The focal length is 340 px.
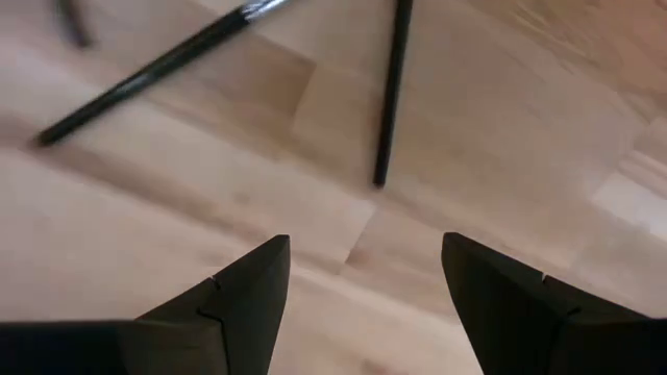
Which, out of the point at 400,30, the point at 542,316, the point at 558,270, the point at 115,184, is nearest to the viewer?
the point at 542,316

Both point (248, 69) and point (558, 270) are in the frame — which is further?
point (558, 270)

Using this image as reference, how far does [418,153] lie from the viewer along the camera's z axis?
147 mm

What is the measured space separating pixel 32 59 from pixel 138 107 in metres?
0.041

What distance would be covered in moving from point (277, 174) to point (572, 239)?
0.145 metres

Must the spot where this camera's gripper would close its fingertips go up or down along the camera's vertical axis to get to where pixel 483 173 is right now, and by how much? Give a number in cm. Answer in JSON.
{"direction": "up", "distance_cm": 2.5}

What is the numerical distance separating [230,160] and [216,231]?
0.036 m

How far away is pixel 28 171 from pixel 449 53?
18.4 centimetres

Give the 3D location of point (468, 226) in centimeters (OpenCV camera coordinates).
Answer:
(6.0, 1.8, 16.0)

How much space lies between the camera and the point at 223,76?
133mm

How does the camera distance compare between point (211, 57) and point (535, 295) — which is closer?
point (535, 295)

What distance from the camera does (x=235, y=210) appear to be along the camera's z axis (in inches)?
6.07

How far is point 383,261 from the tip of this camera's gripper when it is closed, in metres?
0.061

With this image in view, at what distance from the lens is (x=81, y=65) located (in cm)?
13.0

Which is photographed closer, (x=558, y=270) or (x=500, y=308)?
(x=500, y=308)

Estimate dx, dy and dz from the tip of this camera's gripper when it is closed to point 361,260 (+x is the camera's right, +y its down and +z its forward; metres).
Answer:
(-0.001, 0.017, 0.057)

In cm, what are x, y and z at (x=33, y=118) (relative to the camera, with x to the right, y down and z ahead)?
(-12.6, -2.8, 13.7)

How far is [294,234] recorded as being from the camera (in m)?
0.160

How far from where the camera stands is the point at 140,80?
0.131 m

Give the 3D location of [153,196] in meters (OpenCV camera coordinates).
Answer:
(-0.084, 0.004, 0.151)

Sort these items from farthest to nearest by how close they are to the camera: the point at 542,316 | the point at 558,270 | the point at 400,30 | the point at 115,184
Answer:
the point at 558,270
the point at 115,184
the point at 400,30
the point at 542,316

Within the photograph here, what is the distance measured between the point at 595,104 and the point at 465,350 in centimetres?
14.0

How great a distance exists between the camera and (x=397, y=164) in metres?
0.148

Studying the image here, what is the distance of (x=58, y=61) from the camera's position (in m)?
0.130

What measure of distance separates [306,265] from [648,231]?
0.167 m

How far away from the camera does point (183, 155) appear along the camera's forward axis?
144 mm

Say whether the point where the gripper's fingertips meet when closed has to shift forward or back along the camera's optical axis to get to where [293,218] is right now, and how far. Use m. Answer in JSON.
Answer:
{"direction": "forward", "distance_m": 0.047}
